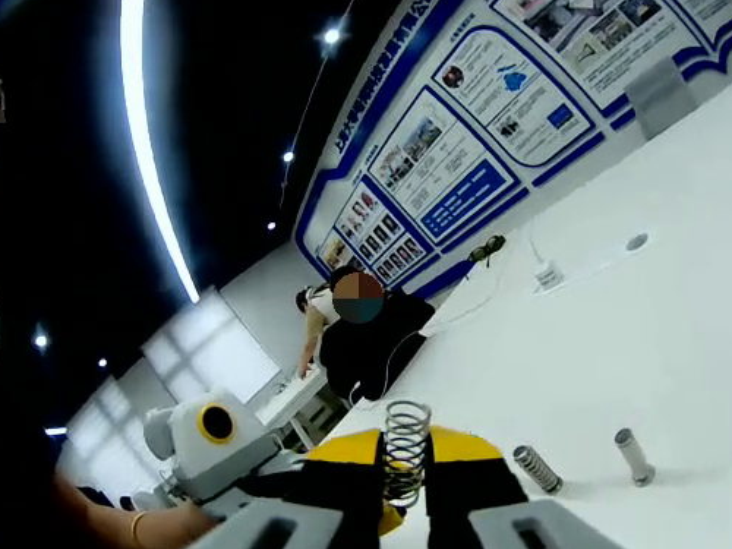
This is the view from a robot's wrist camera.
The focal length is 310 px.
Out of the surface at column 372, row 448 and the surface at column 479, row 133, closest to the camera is the surface at column 372, row 448.
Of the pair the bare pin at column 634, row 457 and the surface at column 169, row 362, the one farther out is the surface at column 169, row 362.
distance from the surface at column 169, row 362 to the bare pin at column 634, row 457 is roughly 5.18m
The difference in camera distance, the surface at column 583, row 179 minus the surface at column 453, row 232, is -1.17m.
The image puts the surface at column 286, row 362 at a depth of 4.55m.
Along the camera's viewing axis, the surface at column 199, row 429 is 0.16m out.
